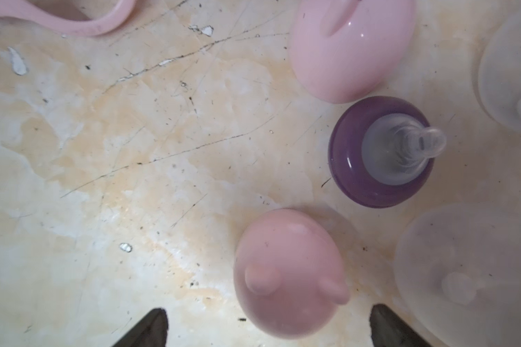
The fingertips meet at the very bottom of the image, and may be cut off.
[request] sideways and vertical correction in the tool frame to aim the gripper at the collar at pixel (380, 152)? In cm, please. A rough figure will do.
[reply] 7 cm to the right, 5 cm up
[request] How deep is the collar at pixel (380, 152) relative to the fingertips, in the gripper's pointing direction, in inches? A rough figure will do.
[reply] 3 in
